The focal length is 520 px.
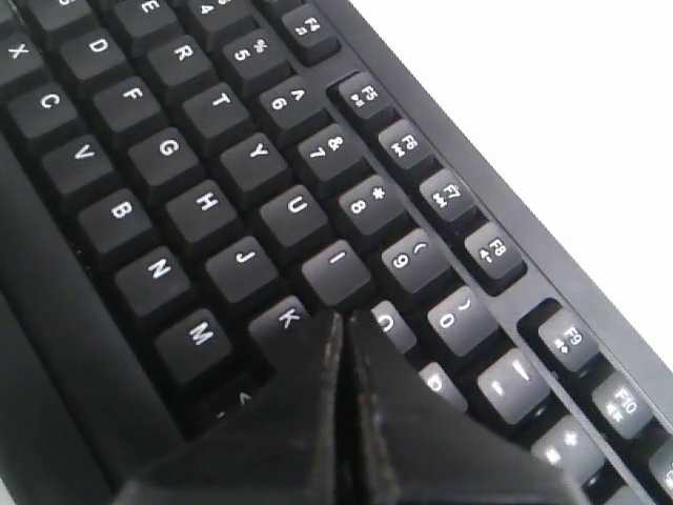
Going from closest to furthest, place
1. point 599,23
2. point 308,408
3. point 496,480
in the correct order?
point 496,480 → point 308,408 → point 599,23

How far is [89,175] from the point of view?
13.6cm

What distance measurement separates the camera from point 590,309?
139mm

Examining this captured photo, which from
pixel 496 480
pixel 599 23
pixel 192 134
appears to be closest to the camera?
pixel 496 480

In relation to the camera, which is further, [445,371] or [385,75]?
[385,75]

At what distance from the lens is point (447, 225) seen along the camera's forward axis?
0.140 meters

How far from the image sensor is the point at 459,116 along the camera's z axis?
18.4cm

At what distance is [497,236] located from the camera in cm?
14.0

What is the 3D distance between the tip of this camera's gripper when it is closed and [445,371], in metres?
0.027

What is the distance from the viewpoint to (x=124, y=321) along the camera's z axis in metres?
0.127

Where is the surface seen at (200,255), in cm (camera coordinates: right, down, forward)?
(-3.5, 0.6, 13.2)

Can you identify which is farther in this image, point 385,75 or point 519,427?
point 385,75

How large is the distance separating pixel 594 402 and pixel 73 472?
122 mm

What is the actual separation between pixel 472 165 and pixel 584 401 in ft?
0.224

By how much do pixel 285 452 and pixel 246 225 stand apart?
3.33 inches

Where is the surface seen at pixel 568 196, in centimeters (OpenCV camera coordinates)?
(7.9, -1.2, 17.8)

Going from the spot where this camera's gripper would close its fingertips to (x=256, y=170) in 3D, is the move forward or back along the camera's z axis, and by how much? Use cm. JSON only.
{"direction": "forward", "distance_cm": 2.1}

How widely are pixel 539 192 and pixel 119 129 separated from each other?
0.439 ft

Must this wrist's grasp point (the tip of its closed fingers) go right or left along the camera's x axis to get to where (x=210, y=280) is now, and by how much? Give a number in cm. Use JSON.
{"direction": "left", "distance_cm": 3.3}

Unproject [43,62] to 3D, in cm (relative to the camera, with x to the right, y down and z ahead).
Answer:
(-8.1, -4.7, 14.6)

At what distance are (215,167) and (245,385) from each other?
0.191 feet

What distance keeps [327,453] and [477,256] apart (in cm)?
8.8

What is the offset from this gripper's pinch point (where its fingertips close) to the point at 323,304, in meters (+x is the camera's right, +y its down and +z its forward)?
(-0.005, -0.015, 0.009)

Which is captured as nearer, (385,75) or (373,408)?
(373,408)

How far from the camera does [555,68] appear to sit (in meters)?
0.197

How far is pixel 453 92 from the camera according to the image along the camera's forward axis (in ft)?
0.615

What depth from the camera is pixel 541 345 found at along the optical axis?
131 millimetres
